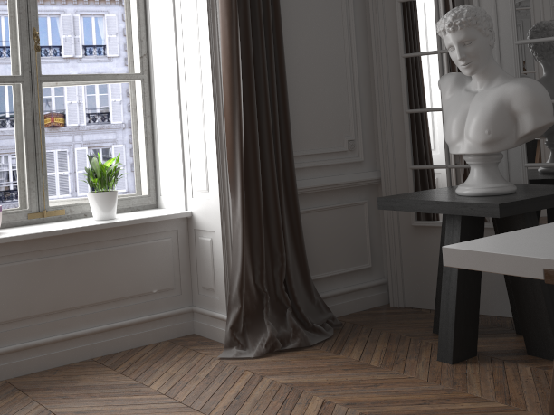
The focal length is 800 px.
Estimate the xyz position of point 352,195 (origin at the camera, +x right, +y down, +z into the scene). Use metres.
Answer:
(0.46, -0.07, 4.87)

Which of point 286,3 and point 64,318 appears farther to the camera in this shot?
point 286,3

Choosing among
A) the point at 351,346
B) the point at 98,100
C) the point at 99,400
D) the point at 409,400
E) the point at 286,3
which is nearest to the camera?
the point at 409,400

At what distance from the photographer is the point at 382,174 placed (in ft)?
16.0

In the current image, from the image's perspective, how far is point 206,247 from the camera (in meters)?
4.46

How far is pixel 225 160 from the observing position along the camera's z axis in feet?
14.1

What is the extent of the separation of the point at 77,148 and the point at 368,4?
358 cm

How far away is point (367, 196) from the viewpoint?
495cm

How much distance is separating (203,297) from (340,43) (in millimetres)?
1698

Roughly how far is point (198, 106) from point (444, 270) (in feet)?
5.18

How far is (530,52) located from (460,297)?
55.6 inches

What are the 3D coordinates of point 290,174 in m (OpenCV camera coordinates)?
(0.07, -0.18, 4.41)

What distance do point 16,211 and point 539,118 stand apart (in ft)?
8.94

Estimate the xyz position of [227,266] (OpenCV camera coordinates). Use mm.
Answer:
(-262, 307, 4344)

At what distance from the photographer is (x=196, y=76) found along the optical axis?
14.3 ft

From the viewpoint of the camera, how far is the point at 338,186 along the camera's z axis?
474 centimetres

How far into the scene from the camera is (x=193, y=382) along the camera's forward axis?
3787mm

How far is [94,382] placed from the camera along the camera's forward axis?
3.89 meters

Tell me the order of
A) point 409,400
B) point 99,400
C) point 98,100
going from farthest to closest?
1. point 98,100
2. point 99,400
3. point 409,400

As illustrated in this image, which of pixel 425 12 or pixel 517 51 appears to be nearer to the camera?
pixel 517 51

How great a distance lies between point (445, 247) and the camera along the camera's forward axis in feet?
8.09

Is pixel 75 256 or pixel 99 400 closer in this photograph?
pixel 99 400

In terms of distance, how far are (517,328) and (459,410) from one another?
1104 mm
